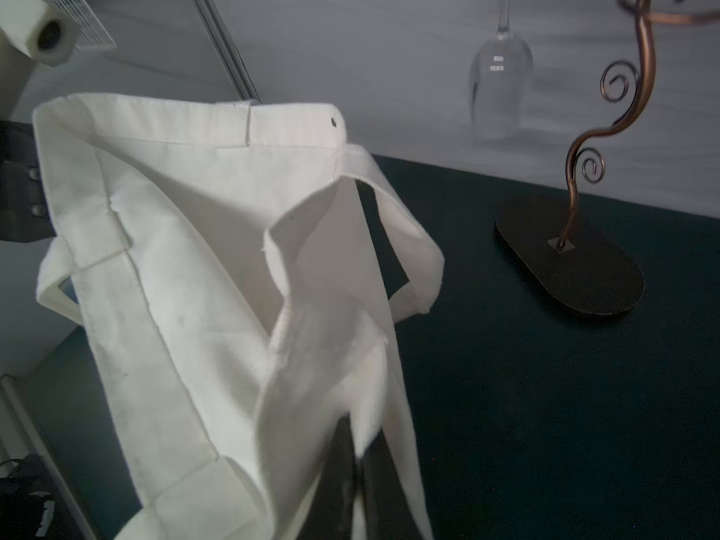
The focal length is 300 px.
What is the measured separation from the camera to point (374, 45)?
20.93 inches

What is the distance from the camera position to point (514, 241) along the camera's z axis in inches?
18.55

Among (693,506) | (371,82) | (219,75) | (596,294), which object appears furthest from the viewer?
(219,75)

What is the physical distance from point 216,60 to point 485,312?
76.0 cm

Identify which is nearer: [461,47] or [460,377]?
[460,377]

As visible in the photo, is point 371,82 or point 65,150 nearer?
point 65,150

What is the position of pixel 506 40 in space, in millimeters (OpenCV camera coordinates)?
(155, -228, 324)

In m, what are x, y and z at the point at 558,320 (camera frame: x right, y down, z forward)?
(0.260, 0.062, 0.409)

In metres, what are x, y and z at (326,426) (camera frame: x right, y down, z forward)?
(-0.010, 0.042, 0.087)

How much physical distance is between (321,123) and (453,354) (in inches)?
12.71

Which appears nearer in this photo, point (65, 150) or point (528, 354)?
point (65, 150)

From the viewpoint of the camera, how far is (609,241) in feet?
1.453

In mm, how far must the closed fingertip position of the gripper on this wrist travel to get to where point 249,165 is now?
184

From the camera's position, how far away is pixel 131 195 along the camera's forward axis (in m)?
0.179

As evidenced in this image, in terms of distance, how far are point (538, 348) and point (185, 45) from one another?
2.730 feet

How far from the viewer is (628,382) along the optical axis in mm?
355

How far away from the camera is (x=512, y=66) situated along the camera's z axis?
339mm

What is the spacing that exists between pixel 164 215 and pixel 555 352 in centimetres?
43.6

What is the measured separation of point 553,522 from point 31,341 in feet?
2.754

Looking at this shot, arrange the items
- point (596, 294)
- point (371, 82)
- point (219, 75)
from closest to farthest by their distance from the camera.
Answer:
point (596, 294) < point (371, 82) < point (219, 75)

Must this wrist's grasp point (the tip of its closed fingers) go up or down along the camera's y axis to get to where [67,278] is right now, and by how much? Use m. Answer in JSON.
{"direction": "up", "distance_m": 0.045}

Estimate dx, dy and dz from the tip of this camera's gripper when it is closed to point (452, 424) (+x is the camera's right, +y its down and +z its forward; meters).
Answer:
(0.112, 0.120, 0.267)

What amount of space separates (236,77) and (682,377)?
93.3cm

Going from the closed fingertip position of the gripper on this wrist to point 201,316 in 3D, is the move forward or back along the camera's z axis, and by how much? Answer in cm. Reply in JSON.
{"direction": "forward", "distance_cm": 4.4}

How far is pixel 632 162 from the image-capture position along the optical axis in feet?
1.518

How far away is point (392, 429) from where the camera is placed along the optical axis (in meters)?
0.080

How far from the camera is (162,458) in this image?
12.6 cm
